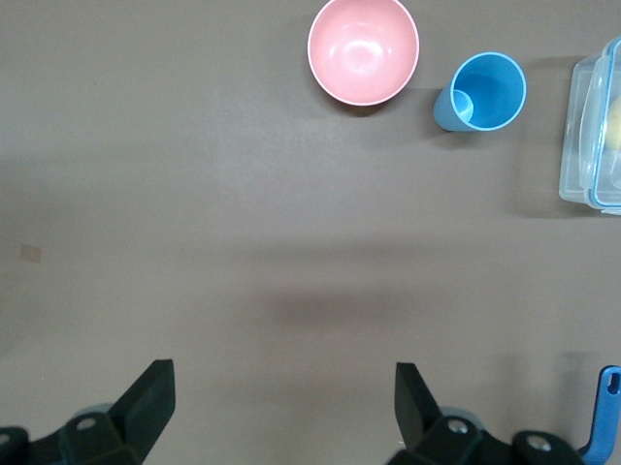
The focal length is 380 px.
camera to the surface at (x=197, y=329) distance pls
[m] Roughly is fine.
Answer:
0.55 metres.
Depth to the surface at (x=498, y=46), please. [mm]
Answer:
503 millimetres.
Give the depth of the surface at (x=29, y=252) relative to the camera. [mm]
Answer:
540 millimetres.
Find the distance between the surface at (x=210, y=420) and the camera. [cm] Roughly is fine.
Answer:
57 centimetres.
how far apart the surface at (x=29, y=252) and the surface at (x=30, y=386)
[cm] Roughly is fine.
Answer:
21 centimetres.
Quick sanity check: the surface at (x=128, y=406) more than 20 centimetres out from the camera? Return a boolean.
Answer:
False
